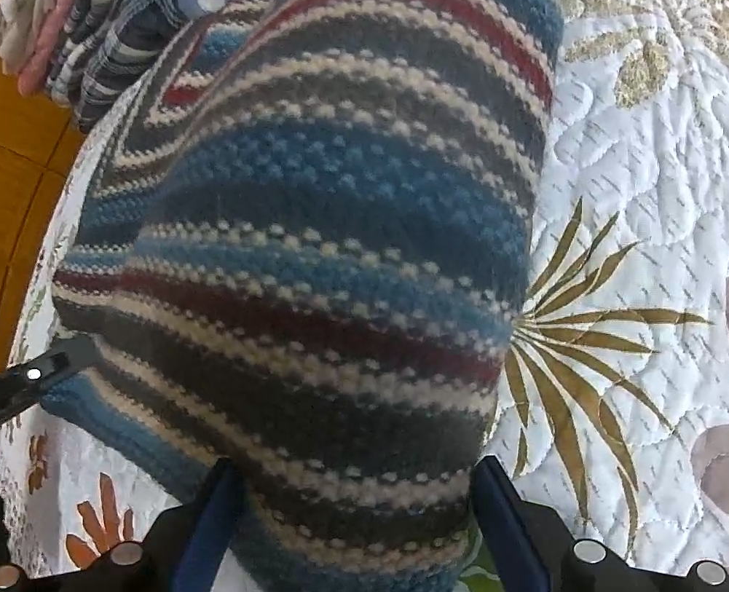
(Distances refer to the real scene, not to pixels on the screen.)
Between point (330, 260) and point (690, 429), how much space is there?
10.9cm

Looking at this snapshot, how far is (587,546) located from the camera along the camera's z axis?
2.83 inches

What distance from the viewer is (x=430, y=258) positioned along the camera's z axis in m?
0.101

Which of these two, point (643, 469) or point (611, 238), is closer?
point (643, 469)

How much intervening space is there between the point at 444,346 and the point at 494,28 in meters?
0.096

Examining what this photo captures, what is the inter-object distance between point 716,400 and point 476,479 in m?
0.075

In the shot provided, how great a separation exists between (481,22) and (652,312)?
99 millimetres

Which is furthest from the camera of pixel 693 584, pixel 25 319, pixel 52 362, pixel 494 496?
pixel 25 319

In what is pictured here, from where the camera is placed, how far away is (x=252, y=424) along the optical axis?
0.108 metres

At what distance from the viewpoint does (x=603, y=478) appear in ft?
0.347

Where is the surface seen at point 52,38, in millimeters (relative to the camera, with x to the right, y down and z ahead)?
(-435, -386, 446)

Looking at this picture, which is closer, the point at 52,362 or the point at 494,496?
the point at 494,496

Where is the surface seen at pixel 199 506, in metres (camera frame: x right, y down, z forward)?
(-0.037, 0.047, 0.088)

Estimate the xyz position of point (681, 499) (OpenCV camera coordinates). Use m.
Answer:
(0.089, 0.053, 0.092)

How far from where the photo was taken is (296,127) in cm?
10.1

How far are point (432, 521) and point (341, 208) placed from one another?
0.260ft

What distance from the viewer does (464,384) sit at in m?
0.105

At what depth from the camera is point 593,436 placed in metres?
0.112

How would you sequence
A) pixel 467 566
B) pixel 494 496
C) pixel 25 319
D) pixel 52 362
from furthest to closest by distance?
pixel 25 319 > pixel 52 362 > pixel 467 566 > pixel 494 496

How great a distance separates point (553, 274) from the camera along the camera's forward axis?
0.136m

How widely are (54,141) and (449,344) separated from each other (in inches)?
71.83

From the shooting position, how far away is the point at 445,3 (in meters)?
0.108

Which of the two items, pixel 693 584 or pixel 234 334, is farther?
pixel 234 334
